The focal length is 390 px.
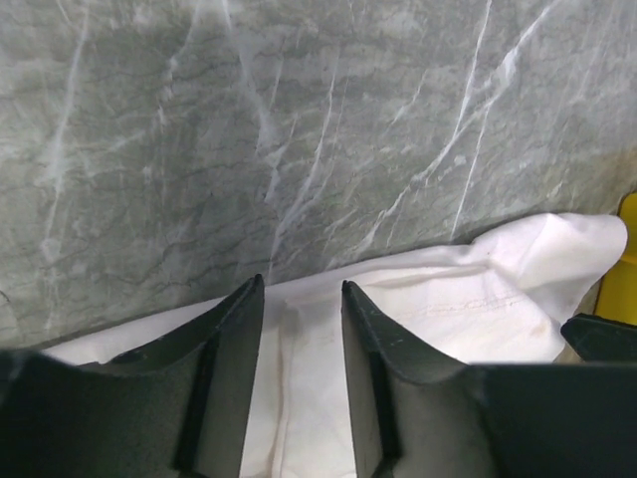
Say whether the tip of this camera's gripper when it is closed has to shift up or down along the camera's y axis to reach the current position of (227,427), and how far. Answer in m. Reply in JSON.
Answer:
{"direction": "down", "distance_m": 0.027}

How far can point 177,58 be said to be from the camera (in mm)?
121

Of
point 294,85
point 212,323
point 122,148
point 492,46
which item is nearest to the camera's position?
point 212,323

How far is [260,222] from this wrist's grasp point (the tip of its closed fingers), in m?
0.030

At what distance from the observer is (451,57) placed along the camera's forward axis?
17.9 cm

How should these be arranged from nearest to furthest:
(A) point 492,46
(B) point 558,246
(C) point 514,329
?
1. (A) point 492,46
2. (C) point 514,329
3. (B) point 558,246

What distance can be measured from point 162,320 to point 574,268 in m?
0.258

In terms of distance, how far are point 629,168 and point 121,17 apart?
370mm

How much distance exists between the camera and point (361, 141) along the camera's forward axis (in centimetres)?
16.6

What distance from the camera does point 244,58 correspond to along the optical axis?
0.131 metres

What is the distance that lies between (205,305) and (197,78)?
0.264 ft

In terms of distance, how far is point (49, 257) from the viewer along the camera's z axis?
11.8 cm

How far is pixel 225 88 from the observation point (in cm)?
13.1

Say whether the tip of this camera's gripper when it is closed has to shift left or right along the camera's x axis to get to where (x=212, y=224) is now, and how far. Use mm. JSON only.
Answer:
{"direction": "left", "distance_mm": 32}

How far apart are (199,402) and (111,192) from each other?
0.263ft

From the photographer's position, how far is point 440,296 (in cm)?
19.5

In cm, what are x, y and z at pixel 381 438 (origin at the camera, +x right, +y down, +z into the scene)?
(1.0, 3.1, 6.2)

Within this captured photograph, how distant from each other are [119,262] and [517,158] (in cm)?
21.6

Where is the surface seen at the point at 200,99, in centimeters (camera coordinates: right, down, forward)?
(-3.8, -4.7, 12.8)

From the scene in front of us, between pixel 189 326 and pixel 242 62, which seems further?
pixel 242 62

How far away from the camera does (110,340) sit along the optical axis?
0.129m

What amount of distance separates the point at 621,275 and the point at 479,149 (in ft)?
0.745

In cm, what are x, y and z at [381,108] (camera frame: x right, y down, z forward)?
(2.8, -5.7, 16.7)

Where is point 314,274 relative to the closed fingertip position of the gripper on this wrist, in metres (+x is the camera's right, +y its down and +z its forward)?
(0.005, -0.003, 0.025)

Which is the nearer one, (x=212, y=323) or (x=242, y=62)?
(x=212, y=323)

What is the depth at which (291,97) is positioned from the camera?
0.144m

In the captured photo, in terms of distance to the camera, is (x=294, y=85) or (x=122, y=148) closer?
(x=122, y=148)
